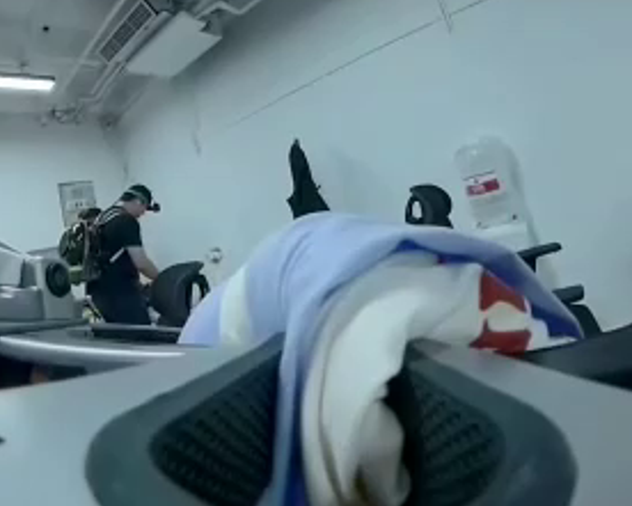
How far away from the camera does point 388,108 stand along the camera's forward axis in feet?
6.415

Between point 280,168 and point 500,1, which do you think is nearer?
point 500,1

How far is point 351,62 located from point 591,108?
1.474 meters

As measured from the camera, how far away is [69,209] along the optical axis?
3.544 metres

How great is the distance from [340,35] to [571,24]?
144.5cm

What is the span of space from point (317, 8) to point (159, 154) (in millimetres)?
2439

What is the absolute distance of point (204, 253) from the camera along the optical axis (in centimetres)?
335.7

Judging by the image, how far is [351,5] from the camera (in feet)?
6.178

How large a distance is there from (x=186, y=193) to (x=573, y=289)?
3.311 metres

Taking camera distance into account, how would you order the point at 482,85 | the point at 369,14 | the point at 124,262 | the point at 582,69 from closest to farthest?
the point at 582,69 < the point at 482,85 < the point at 369,14 < the point at 124,262

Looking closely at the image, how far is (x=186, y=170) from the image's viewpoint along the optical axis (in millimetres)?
3305

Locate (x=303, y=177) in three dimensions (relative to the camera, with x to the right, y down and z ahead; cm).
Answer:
(-8.2, -46.4, 212.0)

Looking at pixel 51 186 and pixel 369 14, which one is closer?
pixel 369 14

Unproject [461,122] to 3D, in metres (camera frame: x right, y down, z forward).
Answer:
(0.818, -0.702, 1.725)

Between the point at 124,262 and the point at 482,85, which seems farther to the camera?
the point at 124,262

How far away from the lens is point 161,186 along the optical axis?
3.674 meters

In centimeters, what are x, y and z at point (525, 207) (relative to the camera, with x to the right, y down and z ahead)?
(109.6, -19.6, 162.6)

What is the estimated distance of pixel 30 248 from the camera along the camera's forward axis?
316.7cm

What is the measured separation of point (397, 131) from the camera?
1.964 meters

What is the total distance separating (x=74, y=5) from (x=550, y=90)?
11.741 ft

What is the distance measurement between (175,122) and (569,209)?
348.2 cm

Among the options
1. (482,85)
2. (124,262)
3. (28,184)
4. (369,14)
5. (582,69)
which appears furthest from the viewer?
(28,184)

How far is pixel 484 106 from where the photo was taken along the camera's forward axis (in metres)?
1.623
